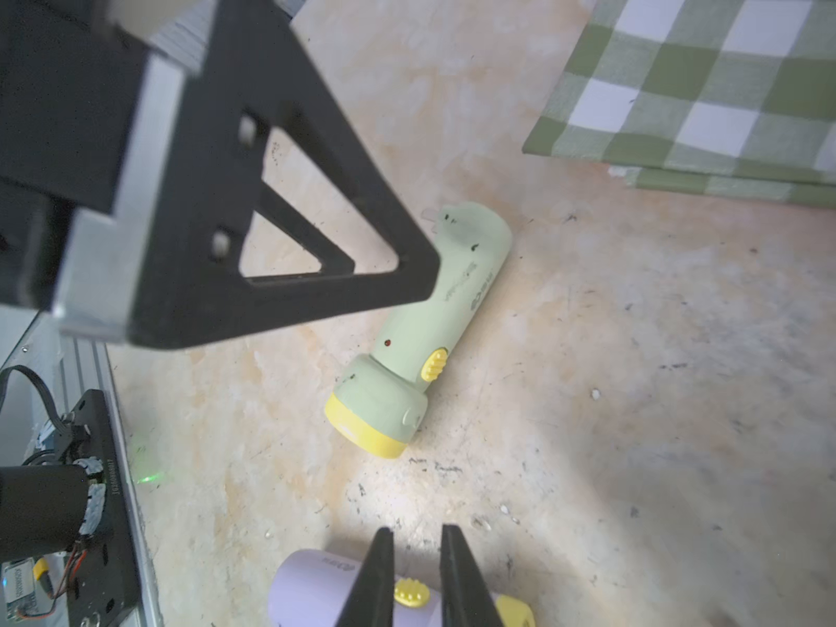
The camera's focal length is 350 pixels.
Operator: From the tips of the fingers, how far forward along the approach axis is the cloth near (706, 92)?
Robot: ~4.6 inches
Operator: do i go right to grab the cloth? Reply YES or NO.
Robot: YES
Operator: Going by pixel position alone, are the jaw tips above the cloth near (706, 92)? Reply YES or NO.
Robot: NO
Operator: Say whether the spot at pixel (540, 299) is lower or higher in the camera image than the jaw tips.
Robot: higher
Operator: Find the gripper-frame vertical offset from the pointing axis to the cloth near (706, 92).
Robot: 4.2 inches up
